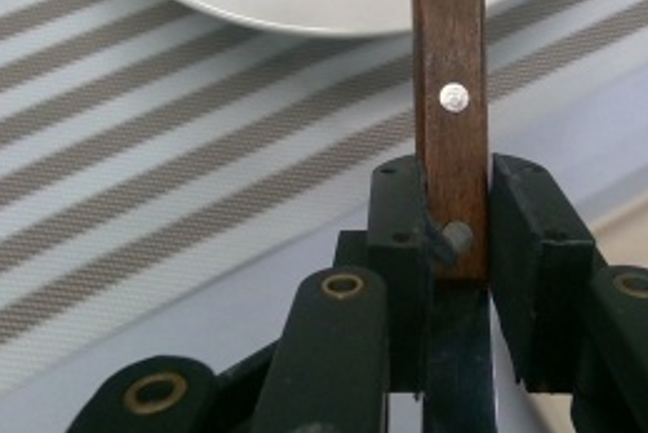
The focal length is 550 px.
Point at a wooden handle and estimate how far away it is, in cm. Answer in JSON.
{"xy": [449, 46], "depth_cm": 10.0}
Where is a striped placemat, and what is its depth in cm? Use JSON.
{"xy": [118, 138], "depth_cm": 19.9}
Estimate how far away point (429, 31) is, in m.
0.10
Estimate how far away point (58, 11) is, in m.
0.22
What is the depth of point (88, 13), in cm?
21.7
